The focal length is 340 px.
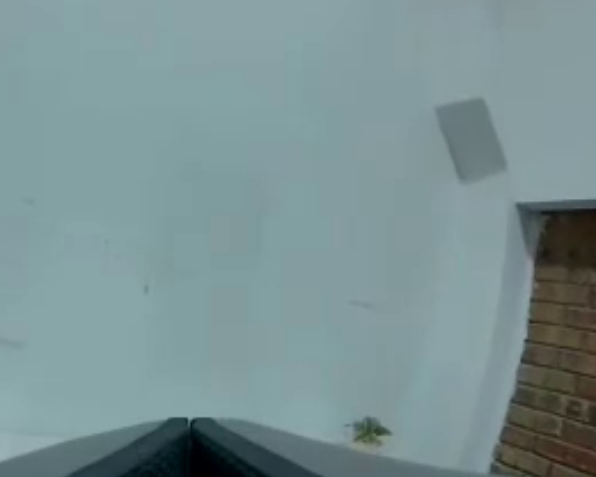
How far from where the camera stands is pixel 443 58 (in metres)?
0.975

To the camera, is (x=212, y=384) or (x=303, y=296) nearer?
(x=212, y=384)

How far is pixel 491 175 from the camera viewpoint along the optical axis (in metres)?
0.965

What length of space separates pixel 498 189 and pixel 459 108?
0.768 ft

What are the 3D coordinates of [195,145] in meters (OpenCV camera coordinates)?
(-0.153, -0.147, 0.515)

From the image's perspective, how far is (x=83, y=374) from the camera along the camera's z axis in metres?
0.397

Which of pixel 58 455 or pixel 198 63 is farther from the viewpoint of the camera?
pixel 198 63

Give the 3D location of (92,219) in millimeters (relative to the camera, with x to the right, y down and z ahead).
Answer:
(-274, -29, 412)

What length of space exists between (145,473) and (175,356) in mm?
458

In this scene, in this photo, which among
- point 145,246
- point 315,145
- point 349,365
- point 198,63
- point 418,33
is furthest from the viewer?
point 418,33

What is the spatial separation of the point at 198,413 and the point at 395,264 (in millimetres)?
540

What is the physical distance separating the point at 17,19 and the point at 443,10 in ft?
3.801

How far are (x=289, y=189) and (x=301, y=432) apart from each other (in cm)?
47.3

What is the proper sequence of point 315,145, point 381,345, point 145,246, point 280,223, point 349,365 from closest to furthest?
1. point 145,246
2. point 280,223
3. point 315,145
4. point 349,365
5. point 381,345

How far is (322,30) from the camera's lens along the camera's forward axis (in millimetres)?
703

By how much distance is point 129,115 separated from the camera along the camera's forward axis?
44.6cm

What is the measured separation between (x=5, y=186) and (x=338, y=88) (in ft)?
2.118

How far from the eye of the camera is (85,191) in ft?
1.332

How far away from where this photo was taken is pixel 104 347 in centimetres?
41.8

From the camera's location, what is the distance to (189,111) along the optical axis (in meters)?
0.508

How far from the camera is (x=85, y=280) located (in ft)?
1.325

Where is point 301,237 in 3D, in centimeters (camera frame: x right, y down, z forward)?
(0.7, -0.2, 64.6)

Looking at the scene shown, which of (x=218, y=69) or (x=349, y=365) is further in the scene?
(x=349, y=365)
